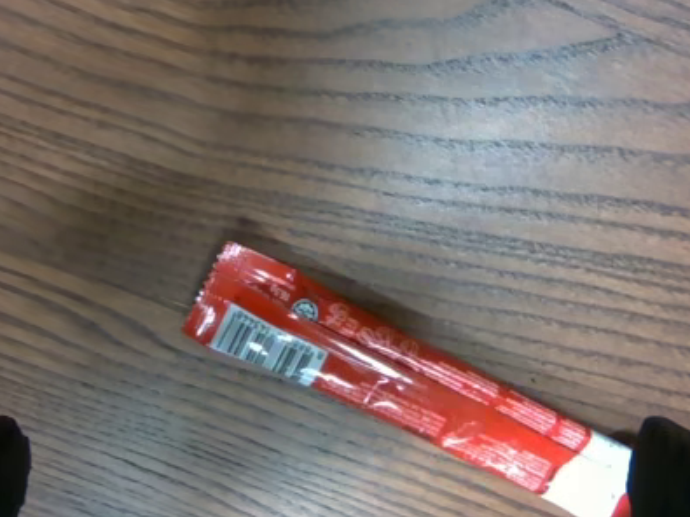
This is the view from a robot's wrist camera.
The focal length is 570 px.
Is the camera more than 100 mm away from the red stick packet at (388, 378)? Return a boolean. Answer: True
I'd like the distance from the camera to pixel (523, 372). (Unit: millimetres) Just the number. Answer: 184
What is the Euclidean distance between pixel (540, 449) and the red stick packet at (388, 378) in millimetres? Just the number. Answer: 54
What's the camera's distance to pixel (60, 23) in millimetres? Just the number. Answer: 156
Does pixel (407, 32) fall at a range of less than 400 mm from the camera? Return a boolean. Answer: True
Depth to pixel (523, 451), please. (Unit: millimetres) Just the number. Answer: 180
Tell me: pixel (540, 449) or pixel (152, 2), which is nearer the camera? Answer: pixel (152, 2)
